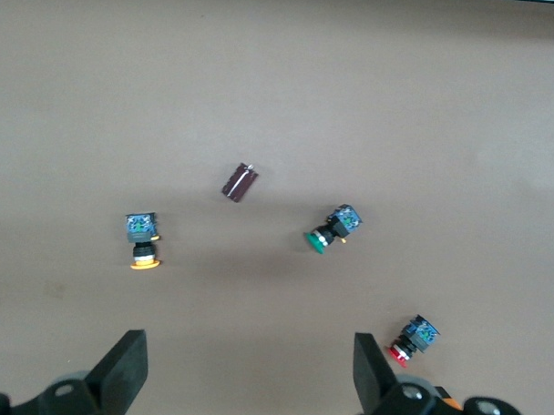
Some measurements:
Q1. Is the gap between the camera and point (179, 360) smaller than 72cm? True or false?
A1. True.

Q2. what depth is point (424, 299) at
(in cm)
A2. I'd say 55.7cm.

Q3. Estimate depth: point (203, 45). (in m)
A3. The depth is 0.493m.

